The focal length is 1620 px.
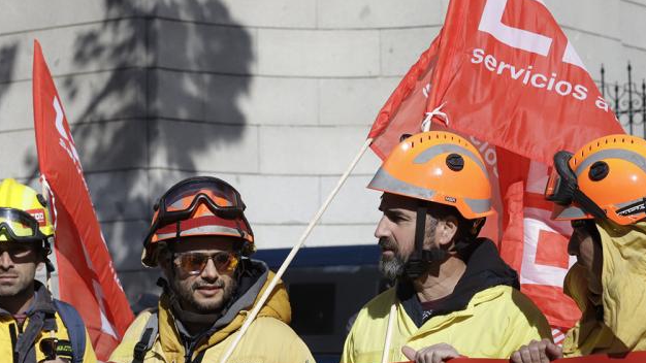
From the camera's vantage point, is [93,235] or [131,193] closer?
[93,235]

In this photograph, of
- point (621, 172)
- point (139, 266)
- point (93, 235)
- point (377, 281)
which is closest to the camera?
point (621, 172)

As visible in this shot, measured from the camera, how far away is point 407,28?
14315 mm

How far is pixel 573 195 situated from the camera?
440 cm

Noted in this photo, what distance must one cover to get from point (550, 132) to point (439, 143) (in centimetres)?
172

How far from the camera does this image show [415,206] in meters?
5.04

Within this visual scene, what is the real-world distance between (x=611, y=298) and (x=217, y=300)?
133cm

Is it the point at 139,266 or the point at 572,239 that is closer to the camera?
the point at 572,239

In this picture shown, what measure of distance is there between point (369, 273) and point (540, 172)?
222 cm

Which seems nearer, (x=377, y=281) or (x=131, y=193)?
(x=377, y=281)

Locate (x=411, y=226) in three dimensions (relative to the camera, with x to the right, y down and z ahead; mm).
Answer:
(273, 139, 5005)

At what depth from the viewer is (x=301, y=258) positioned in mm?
9284

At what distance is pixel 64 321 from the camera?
232 inches

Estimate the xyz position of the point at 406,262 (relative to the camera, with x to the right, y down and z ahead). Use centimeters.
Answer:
(25, 25, 497)

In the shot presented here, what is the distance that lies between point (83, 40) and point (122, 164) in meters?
1.18

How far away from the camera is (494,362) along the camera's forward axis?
4.32m

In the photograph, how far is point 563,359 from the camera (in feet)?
13.8

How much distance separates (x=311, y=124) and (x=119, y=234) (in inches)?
79.2

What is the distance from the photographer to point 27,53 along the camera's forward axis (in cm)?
1419

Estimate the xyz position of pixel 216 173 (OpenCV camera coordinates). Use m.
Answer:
(-0.92, -0.07, 13.88)

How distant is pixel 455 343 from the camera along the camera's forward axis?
15.9ft

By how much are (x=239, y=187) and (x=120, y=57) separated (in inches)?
59.3

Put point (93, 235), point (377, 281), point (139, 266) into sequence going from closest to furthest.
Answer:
point (93, 235), point (377, 281), point (139, 266)
